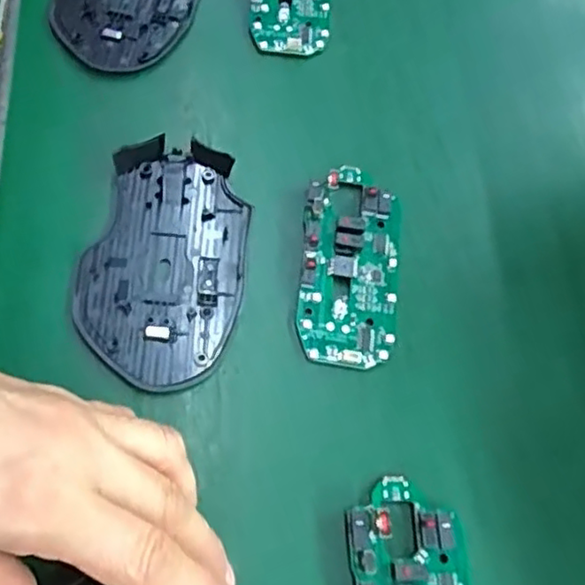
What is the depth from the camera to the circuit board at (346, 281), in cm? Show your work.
Opposite edges: (354, 167), (341, 368)
Actual span parallel to the image plane ≈ 9.4 cm
Span in pixels = √((354 - 341)² + (368 - 167)²) = 201 px
Focal length ≈ 650 px
Distance = focal length × actual span / span in pixels = 650 × 9.4 / 201 = 30.4 cm
